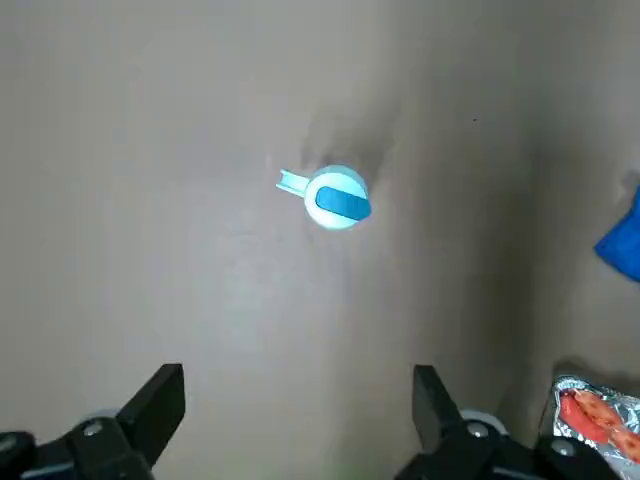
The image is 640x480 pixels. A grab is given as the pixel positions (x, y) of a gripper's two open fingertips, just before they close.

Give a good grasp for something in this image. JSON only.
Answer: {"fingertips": [[295, 198], [379, 194]]}

